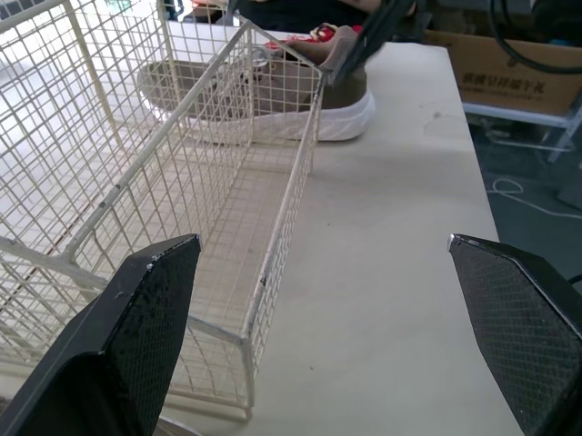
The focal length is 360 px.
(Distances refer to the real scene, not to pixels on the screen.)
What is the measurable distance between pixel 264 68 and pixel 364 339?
261 millimetres

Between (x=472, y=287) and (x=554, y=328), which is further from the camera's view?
(x=472, y=287)

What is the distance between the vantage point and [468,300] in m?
0.09

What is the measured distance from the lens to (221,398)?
21.5 cm

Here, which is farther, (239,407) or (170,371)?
(239,407)

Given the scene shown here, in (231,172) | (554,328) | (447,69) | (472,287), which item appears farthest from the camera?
(447,69)

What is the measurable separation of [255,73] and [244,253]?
17.5cm

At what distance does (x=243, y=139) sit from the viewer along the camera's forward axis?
39.2 centimetres

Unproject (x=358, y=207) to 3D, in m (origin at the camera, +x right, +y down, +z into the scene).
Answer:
(0.065, -0.007, 0.344)

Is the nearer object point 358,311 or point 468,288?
point 468,288

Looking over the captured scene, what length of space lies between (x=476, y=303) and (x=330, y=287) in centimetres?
19.7

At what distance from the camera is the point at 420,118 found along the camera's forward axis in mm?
466

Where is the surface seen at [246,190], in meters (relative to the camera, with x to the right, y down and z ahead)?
(-0.044, -0.025, 0.357)

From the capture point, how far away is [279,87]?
35.4 cm

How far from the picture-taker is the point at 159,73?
0.35 m

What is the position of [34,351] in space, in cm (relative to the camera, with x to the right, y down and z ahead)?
(-16.0, 8.6, 22.0)

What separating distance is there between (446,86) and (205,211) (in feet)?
1.37

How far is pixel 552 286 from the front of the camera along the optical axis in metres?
0.07

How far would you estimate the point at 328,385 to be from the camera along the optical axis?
22.7 centimetres

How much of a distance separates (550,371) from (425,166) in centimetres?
35.7

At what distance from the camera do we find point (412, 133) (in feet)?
1.44

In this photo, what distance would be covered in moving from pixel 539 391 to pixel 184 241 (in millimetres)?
80

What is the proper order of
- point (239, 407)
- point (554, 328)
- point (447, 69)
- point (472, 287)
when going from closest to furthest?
point (554, 328) < point (472, 287) < point (239, 407) < point (447, 69)
